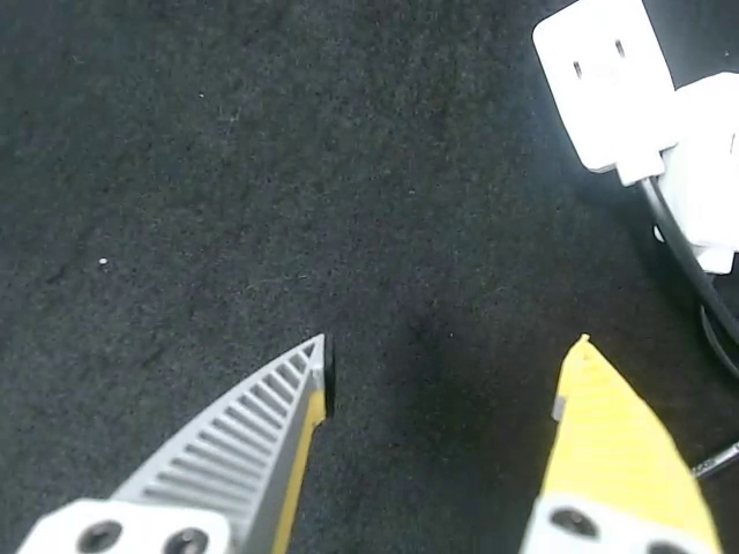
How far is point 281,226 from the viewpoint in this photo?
6.61 inches

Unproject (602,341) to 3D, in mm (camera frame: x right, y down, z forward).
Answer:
(76, 22, 164)

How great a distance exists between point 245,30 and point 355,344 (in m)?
0.109

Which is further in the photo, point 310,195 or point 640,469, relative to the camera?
point 310,195

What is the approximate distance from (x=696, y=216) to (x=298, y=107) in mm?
124

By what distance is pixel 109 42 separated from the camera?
0.571ft

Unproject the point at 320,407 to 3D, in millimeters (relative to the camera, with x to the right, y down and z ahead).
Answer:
(-8, 31, 117)

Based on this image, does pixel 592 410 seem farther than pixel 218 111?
No

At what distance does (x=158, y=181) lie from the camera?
169 millimetres

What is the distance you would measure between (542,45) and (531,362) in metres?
0.098

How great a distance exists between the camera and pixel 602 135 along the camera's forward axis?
15.5 centimetres

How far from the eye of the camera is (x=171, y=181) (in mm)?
169

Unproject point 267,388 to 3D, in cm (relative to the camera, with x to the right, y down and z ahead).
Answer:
(-1.9, 2.4, 10.9)

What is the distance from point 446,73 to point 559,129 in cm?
4.1

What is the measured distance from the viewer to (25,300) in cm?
16.5

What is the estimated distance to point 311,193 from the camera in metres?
0.169

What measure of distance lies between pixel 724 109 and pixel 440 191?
3.27 inches

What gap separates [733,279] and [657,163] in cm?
4.9

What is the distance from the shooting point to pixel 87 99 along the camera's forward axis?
0.172m

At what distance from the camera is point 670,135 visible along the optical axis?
0.500ft

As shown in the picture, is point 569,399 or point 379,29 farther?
point 379,29
